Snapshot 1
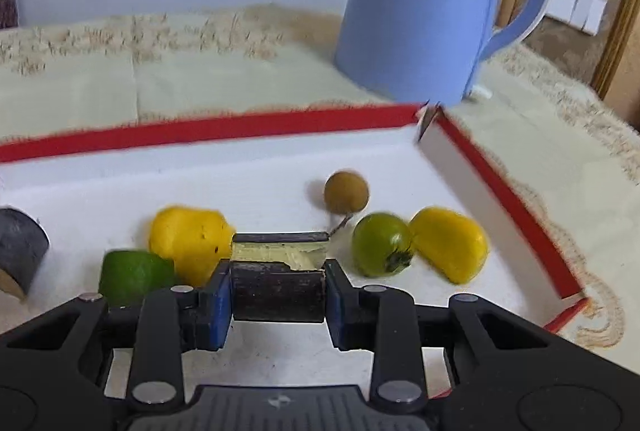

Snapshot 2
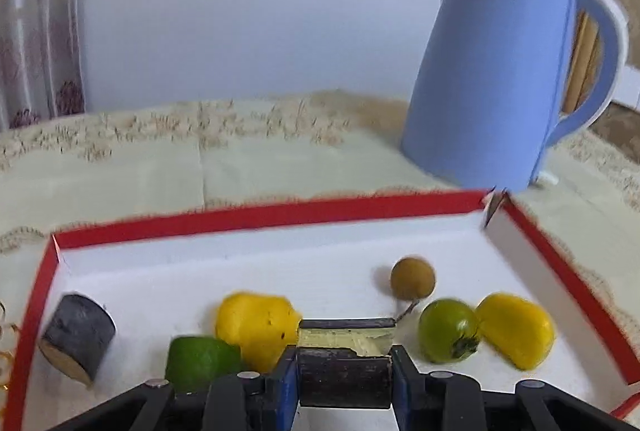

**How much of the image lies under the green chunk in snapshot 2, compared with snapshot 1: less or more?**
less

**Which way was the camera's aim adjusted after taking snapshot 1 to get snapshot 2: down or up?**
up

